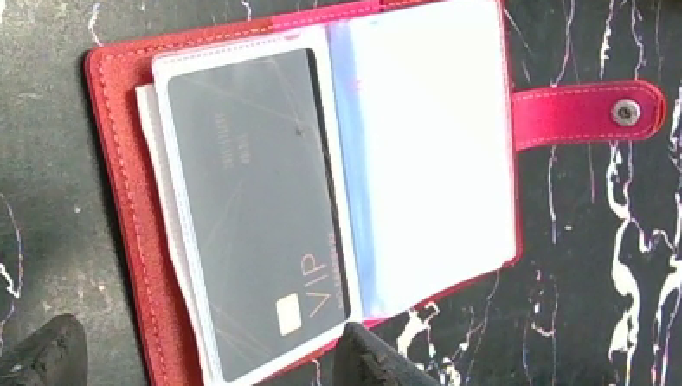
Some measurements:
Based on this photo, what's the distance between the surface at (191, 180) and the surface at (656, 11) in centimetres? Number only. 24.9
How far do you reckon the surface at (208, 49) is from the surface at (149, 101) in centimetres? Number only. 2.3
Please tell me the depth of the surface at (656, 11) as seen from the camera. I need it in centimetres. Number only. 35.6
At what distance from the camera does the surface at (215, 115) appear in centimetres? Number only. 19.8
Any idea how far the surface at (215, 115) is from the surface at (18, 160) in centimetres? Number only. 5.3
In this picture, how far from the camera is the surface at (149, 101) in centimetres? Number only. 18.5
please estimate depth for the surface at (70, 298)
I need it in centimetres. Number only. 18.4
